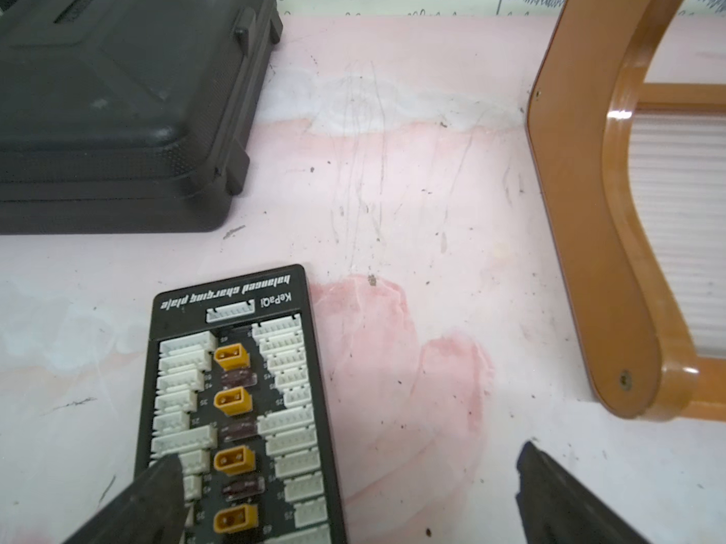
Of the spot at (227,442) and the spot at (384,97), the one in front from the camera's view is the spot at (227,442).
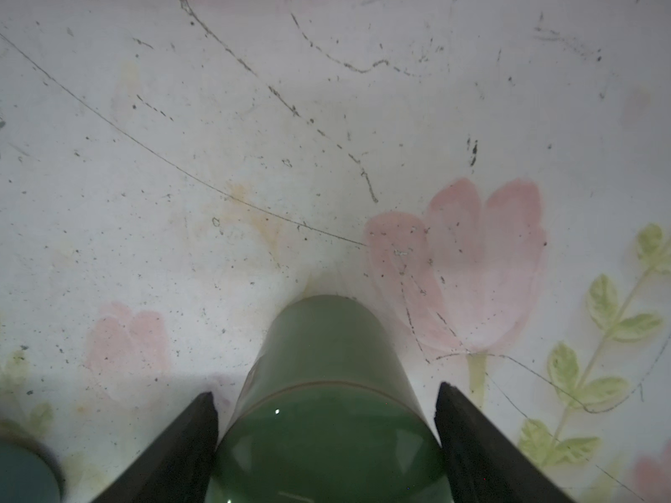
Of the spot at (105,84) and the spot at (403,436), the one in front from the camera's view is the spot at (403,436).
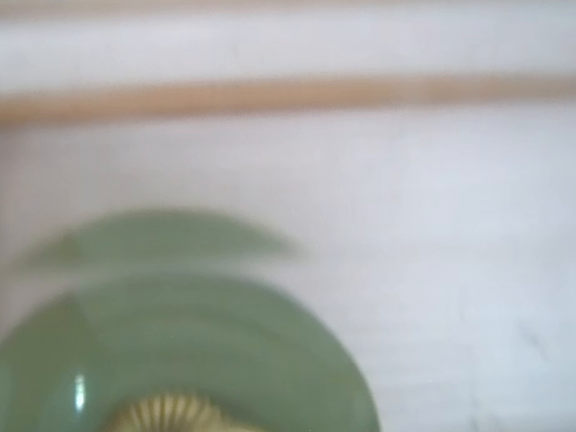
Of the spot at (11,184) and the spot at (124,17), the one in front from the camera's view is the spot at (11,184).
